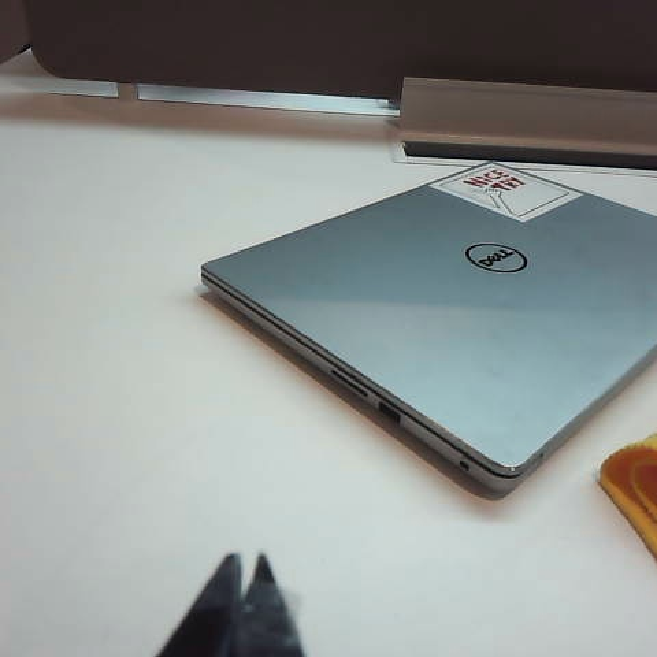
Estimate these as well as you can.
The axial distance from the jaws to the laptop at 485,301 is 10 inches.
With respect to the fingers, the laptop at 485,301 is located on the right.
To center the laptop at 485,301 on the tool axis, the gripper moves 4 inches to the right and 3 inches down.
